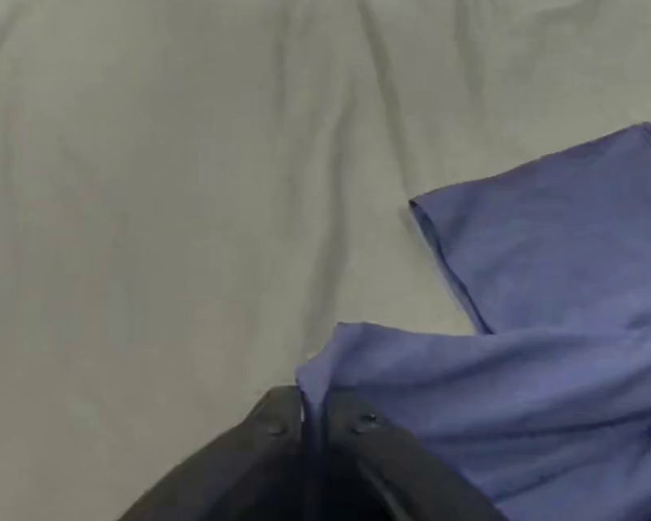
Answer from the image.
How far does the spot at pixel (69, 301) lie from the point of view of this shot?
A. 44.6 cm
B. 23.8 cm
B

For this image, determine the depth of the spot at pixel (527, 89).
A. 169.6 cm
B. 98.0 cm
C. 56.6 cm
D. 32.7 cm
D

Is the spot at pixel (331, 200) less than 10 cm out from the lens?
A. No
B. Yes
A

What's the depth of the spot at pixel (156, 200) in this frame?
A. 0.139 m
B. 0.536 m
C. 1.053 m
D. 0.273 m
D

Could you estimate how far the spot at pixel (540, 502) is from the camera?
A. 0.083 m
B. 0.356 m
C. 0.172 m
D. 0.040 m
C

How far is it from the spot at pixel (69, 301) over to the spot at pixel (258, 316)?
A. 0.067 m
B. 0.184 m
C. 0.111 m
C

